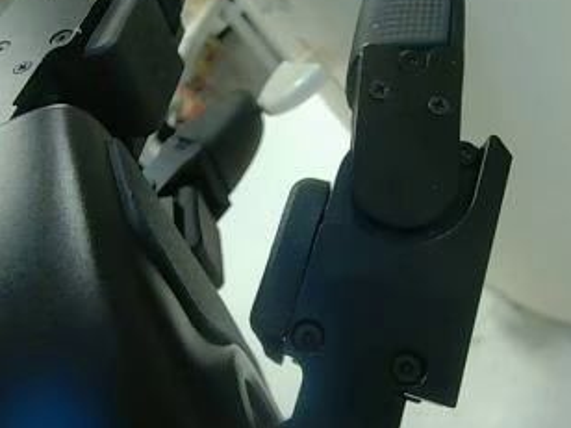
(1) The surface at [488, 362] and the surface at [560, 56]: which one is nearer to the camera? Answer in a sentence.
Solution: Depth-wise, of the surface at [488, 362] and the surface at [560, 56], the nearer is the surface at [560, 56].
(2) How far into the scene is the surface at [321, 10], counting from the camera? Answer in a sentence.
Solution: The estimated depth of the surface at [321, 10] from the camera is 5.5in.
(3) The surface at [495, 25]: more than 2in from the lens or not? (Y/N)
Solution: Y
(4) Estimate depth: the surface at [497, 334]. Answer in a sentence.
Solution: The distance from the camera to the surface at [497, 334] is 8.1in.
(5) How far into the scene is the surface at [532, 388], counting from the camera? Answer in a sentence.
Solution: The depth of the surface at [532, 388] is 7.1in.
(6) How far is the surface at [488, 362] to the surface at [495, 25]? Answer in a sentence.
Solution: The surface at [488, 362] and the surface at [495, 25] sit about 4.9in from each other.
(7) What's the spatial distance between the surface at [497, 334] and the surface at [560, 56]? Tell me briefly.
Solution: Straight-line distance, the surface at [497, 334] to the surface at [560, 56]: 4.4in.
